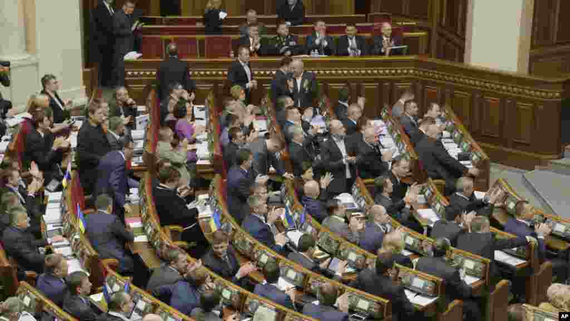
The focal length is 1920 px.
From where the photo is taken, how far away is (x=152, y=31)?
95.1 feet

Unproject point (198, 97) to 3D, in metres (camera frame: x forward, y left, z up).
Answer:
(25.58, 1.15, 0.84)

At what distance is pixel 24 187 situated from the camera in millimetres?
17672

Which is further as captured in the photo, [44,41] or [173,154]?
[44,41]

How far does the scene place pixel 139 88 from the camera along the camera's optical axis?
83.0 ft

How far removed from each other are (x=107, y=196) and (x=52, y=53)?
448 inches

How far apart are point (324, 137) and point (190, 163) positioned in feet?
8.56

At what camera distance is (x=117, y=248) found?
15359 mm

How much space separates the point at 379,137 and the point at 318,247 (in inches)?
252

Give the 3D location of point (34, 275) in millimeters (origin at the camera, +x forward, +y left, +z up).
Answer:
(14664, 1917, -879)

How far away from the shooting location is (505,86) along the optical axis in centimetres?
2406

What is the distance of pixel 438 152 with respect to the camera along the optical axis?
66.0 ft

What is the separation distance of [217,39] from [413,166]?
25.7 ft

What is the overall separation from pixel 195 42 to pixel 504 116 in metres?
5.26

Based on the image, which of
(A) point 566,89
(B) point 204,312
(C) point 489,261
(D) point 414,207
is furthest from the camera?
(A) point 566,89

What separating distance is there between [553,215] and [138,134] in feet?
17.1

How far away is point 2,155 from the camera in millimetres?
19859

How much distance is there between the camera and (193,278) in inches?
526

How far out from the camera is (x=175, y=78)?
23.5 meters

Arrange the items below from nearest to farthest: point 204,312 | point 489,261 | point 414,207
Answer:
1. point 204,312
2. point 489,261
3. point 414,207

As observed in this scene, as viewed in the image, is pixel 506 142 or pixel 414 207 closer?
pixel 414 207

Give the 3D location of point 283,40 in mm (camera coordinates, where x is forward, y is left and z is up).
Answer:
(26375, 19, 1642)

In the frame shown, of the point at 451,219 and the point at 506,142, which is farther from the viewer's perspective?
the point at 506,142
